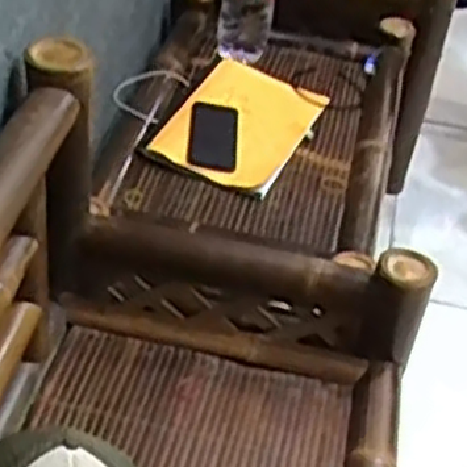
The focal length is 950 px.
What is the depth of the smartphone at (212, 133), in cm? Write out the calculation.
Opposite edges: (212, 103), (212, 170)
True size parallel to the image plane ≈ 10.3 cm
Size in the image = 170 − 103 = 67 px
Depth = focal length × true size ÷ size in the image = 950 × 10.3 ÷ 67 = 146.0 cm
